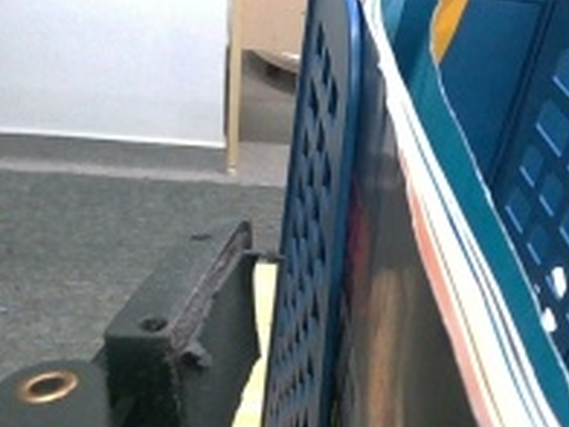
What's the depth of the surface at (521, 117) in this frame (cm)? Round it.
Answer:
23 centimetres.
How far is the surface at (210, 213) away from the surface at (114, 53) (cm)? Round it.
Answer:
41 centimetres.
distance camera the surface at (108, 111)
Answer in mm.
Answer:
1546 millimetres.
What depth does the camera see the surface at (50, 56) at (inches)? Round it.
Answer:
57 inches.
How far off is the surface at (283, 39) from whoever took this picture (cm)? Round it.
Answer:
150 centimetres.
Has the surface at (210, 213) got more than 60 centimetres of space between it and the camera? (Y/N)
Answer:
Y.
